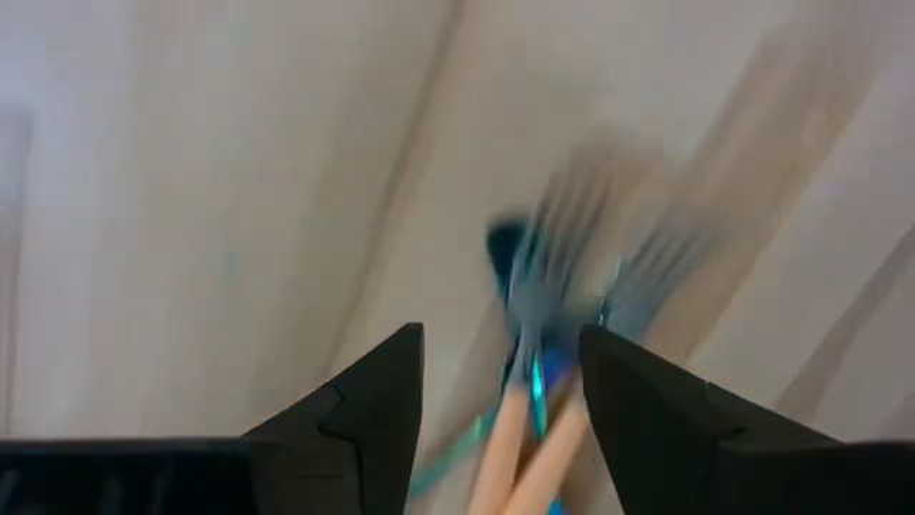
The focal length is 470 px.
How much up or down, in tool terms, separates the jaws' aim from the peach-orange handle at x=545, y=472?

Down by 11.0 centimetres

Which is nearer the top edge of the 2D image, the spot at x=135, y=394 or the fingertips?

The fingertips

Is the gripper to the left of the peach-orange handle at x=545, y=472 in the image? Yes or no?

Yes

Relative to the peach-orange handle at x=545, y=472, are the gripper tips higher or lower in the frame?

Higher

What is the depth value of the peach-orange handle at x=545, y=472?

Approx. 21.4 centimetres

